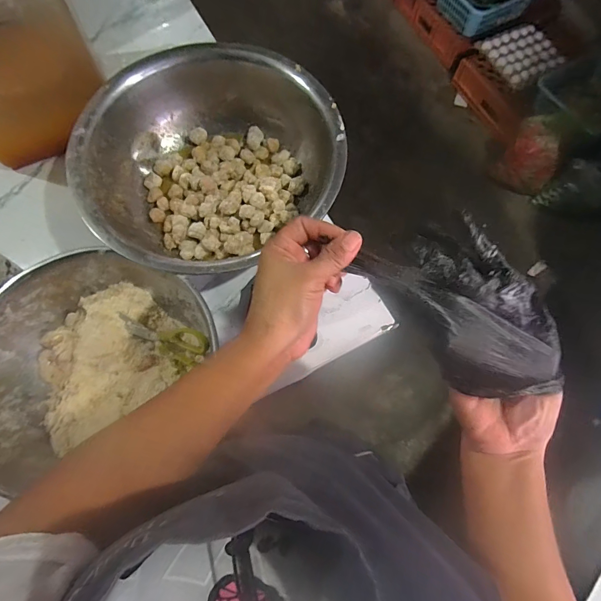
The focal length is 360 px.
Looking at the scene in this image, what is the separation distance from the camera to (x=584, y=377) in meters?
1.42

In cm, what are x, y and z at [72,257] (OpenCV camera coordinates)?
(-31.8, -6.0, 50.3)

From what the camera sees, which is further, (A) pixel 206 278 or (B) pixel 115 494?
(A) pixel 206 278

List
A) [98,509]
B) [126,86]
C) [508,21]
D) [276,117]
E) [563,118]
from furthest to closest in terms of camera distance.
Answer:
[508,21] → [563,118] → [276,117] → [126,86] → [98,509]

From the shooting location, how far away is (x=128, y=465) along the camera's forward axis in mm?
242

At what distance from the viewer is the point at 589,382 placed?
138.9 centimetres

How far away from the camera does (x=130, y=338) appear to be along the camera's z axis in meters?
0.54

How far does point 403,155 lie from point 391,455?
121.1cm

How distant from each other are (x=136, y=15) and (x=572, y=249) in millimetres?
1796

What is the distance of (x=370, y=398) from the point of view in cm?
116.7

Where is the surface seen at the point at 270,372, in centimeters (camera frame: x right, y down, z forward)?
(-2.3, 5.5, 27.5)

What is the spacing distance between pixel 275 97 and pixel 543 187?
1.23 meters

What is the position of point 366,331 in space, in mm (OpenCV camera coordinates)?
(107, 51, 585)

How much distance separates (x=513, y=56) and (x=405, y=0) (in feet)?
2.12

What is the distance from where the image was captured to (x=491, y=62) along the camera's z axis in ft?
4.91

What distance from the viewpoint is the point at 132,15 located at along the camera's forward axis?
2.733 ft

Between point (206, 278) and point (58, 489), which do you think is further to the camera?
point (206, 278)

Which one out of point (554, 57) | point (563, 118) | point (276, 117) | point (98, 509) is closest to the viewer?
point (98, 509)

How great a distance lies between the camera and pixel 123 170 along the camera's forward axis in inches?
25.08

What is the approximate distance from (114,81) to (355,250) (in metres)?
0.57

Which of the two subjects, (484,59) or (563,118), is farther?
(484,59)

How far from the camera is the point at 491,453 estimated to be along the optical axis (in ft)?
0.96

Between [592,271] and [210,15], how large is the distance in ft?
6.71
